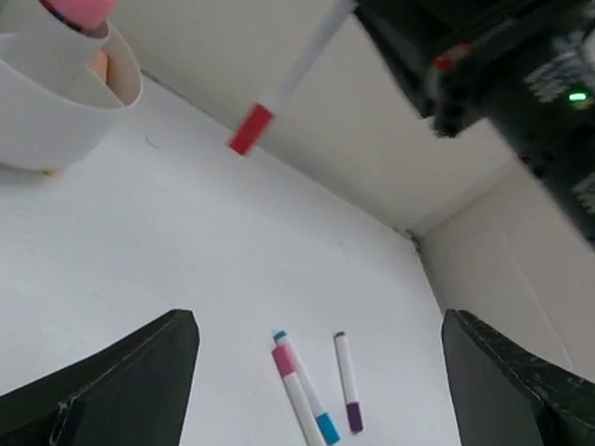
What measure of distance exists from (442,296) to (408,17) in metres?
0.798

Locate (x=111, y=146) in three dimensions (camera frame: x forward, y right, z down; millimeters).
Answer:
(546, -176, -72)

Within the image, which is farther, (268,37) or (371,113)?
(371,113)

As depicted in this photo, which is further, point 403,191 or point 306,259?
point 403,191

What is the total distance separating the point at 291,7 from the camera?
0.682 meters

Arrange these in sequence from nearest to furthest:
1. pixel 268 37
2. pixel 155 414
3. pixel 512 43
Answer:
pixel 155 414 < pixel 512 43 < pixel 268 37

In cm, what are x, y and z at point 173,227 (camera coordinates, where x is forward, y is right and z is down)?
(54.1, -11.8, 0.5)

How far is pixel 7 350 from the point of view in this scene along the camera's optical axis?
35.1cm

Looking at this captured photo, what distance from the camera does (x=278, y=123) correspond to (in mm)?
818

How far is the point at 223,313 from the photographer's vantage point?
1.700 feet

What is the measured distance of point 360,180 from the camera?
937 millimetres

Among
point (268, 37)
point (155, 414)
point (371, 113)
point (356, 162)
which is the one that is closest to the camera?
point (155, 414)

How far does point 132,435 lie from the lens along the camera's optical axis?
0.338 ft

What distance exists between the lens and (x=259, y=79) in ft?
2.475

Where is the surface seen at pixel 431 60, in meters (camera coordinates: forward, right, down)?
(0.282, 0.068, -0.082)

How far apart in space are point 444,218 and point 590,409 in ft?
3.349

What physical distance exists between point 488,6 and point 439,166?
0.673m

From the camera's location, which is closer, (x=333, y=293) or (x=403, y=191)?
(x=333, y=293)

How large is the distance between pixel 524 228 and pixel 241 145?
77.8 cm

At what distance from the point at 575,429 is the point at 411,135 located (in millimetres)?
841

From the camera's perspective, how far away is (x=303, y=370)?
0.546m

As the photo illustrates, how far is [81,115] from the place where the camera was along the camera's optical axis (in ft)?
1.345

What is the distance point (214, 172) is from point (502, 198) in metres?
0.600
